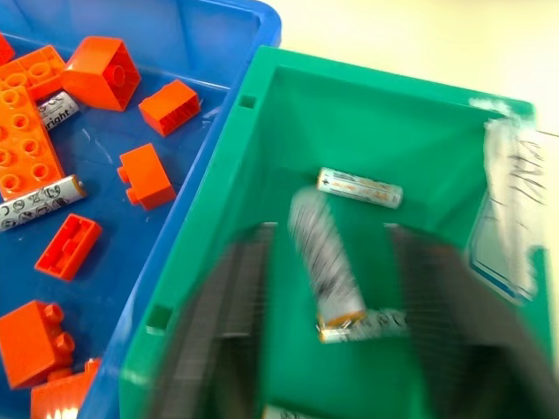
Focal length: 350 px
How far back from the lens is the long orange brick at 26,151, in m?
0.196m
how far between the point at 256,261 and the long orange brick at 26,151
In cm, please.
19.2cm
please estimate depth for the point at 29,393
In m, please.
0.152m
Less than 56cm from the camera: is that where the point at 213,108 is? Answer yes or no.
yes
